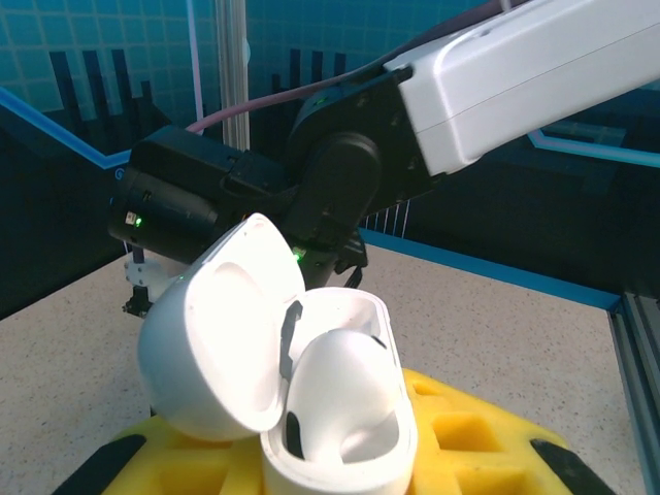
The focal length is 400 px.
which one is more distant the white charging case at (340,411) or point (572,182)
Point (572,182)

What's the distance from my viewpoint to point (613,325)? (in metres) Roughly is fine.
About 0.57 metres

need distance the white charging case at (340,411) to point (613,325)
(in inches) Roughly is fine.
About 26 inches

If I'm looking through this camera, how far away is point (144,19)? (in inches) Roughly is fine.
About 23 inches

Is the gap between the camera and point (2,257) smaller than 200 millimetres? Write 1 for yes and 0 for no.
0

